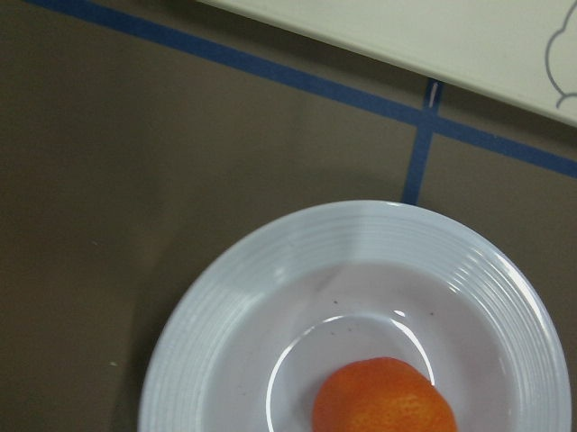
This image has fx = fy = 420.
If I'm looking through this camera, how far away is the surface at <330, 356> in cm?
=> 22.3 cm.
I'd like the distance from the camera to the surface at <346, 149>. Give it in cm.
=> 23.6 cm.
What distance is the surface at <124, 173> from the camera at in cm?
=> 21.8 cm.
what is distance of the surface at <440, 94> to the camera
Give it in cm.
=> 24.4 cm.
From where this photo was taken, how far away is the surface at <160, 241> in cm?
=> 22.0 cm.
